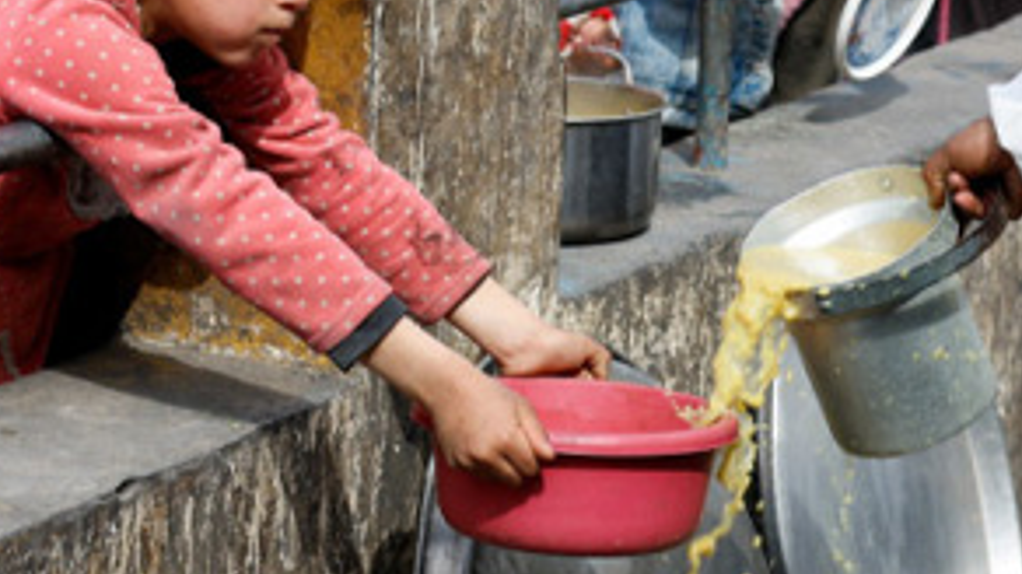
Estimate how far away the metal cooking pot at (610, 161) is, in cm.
365.6
